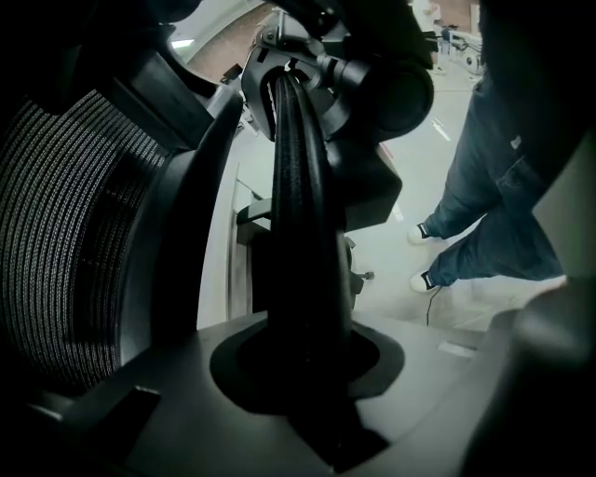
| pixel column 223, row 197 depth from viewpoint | 71.0 centimetres |
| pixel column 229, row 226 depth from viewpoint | 61.7 centimetres |
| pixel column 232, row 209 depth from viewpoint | 66.2 centimetres |
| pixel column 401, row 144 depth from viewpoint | 106.1 centimetres |
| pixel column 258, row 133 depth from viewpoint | 218.3 centimetres |
